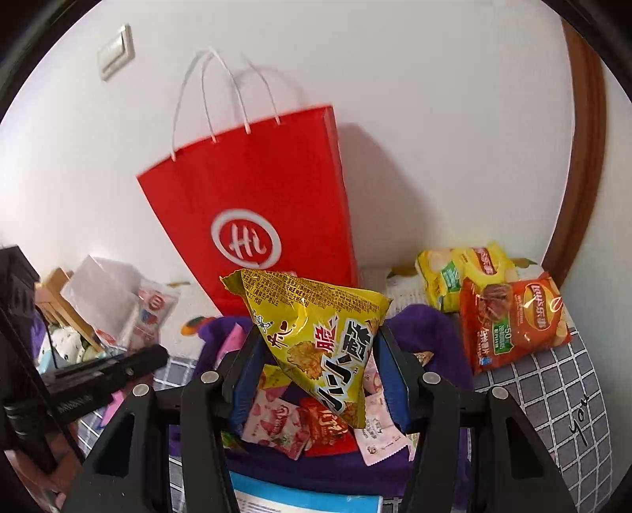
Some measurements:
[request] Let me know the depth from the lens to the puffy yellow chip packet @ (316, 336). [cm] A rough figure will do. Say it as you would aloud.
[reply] nine centimetres
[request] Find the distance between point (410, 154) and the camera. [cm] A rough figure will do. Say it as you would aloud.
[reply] thirty centimetres
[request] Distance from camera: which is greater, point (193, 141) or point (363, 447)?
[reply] point (193, 141)
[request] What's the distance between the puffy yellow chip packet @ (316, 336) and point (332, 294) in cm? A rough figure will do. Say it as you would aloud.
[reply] two centimetres
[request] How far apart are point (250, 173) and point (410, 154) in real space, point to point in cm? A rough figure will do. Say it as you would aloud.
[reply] twenty-three centimetres
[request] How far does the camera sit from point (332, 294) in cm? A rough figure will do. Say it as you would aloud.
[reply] ten centimetres
